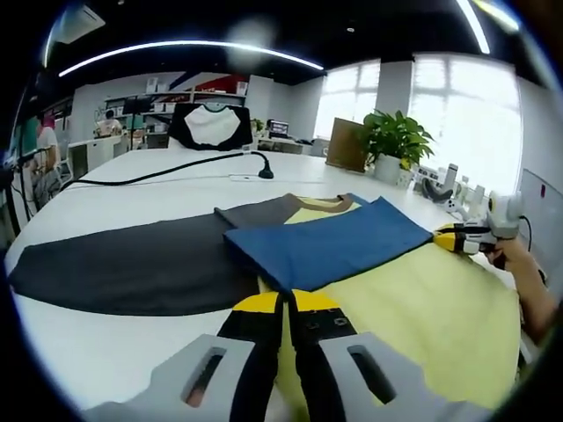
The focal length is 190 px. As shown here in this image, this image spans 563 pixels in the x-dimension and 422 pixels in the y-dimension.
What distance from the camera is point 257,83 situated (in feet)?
14.01

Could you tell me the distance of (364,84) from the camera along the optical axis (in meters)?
2.62

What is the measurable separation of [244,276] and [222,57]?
5277mm

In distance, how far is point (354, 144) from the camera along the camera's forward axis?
86.7cm

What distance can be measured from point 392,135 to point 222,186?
77.0 centimetres

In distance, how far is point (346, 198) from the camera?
14.17 inches

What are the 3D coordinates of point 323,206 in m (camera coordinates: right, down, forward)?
(0.060, -0.004, 0.310)

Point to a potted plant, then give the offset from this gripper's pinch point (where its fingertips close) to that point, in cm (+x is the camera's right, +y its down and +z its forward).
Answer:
[391,145], offset (49.0, -34.7, 61.0)

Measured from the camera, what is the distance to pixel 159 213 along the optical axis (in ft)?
0.66

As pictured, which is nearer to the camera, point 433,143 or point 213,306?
point 213,306

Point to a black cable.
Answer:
(168, 170)

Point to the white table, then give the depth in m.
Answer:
[132, 189], 0.251 m

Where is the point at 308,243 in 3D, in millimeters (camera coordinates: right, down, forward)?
(22, 37, 194)

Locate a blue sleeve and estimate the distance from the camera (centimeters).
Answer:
(330, 245), 19.8 centimeters

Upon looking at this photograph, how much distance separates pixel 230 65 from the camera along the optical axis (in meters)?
3.71

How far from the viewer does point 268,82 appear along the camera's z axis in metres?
4.38

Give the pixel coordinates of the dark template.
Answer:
(124, 267)

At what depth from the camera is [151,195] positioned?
0.24m

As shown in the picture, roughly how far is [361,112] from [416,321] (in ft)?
11.41

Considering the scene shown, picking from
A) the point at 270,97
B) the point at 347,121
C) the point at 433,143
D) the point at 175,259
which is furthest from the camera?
the point at 270,97

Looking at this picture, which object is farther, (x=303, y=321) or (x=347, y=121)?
(x=347, y=121)

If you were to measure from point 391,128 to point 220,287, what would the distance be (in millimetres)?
887

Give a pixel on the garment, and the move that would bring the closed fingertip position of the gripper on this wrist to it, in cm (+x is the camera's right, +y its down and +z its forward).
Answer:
(352, 265), offset (6.6, 0.5, 4.5)
